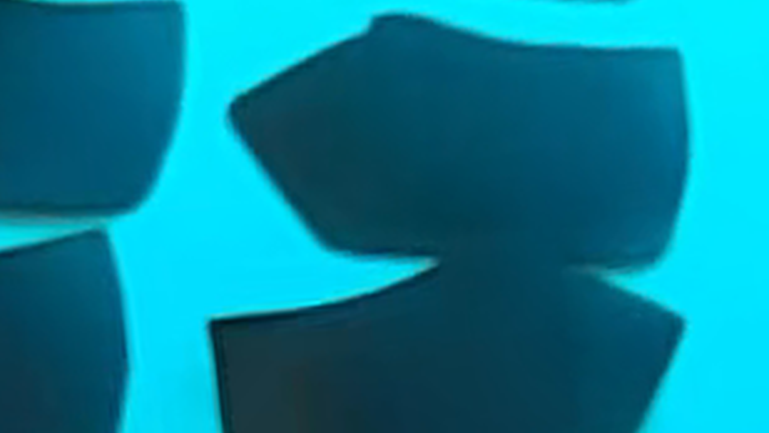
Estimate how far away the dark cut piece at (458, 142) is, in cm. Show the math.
Endpoints: (231, 125), (687, 145)
Actual span ≈ 13.3 cm
Apparent span = √((687 − 231)² + (145 − 125)²) = 456 px
Focal length ≈ 1940 px
Depth = focal length × actual span ÷ apparent span = 1940 × 13.3 ÷ 456 = 56.6 cm
